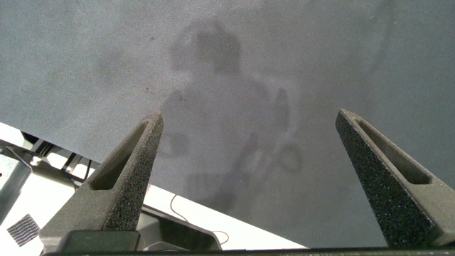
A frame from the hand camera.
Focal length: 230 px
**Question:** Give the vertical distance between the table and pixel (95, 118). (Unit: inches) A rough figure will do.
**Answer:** It's 0 inches up.

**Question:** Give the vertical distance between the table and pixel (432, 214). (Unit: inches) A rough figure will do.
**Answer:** Its height is 7 inches.

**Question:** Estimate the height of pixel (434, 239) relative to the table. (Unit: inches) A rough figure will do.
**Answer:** Its height is 7 inches.

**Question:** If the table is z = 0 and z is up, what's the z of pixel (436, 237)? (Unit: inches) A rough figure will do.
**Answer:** Its height is 7 inches.

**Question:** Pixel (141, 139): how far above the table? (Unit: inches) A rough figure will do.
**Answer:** Its height is 5 inches.

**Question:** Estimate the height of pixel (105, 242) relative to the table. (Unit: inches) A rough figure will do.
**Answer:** It's 7 inches up.

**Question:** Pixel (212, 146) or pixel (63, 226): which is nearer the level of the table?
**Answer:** Pixel (212, 146) is lower.

